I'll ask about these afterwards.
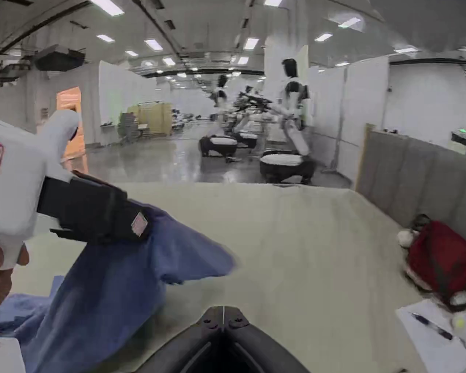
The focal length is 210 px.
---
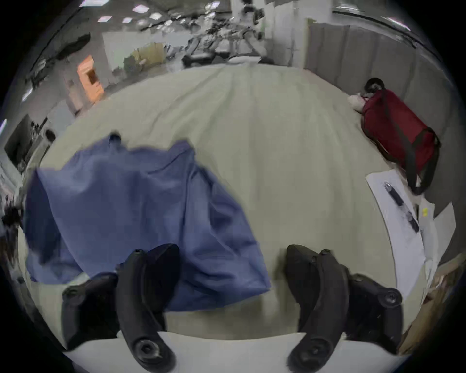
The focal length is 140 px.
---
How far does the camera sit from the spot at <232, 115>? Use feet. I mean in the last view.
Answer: 0.6ft.
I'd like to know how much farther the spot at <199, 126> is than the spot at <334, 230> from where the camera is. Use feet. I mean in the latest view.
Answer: 0.3ft.
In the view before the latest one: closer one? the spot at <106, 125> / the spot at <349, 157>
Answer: The spot at <349, 157>.
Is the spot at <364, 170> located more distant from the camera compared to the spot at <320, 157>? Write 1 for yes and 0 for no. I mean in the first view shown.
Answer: 0
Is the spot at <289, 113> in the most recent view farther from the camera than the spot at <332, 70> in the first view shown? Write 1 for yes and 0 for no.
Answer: 0
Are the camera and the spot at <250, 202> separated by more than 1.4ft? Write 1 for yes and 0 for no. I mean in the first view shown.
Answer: 1
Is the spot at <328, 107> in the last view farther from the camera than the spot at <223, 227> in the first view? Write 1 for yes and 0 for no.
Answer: 0
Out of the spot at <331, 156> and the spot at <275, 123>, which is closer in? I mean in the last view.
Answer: The spot at <331, 156>.
